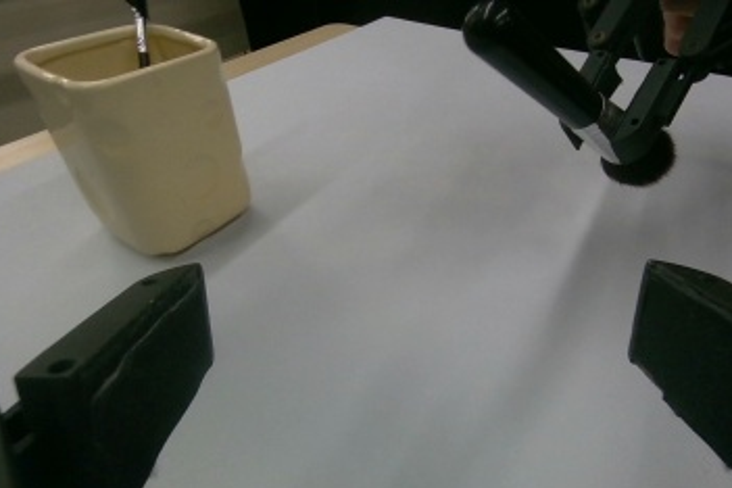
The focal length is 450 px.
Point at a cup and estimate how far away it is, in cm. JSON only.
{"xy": [140, 124], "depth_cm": 21.8}
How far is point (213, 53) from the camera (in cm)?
23.7
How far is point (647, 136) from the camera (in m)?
0.190
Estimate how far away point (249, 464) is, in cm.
18.2
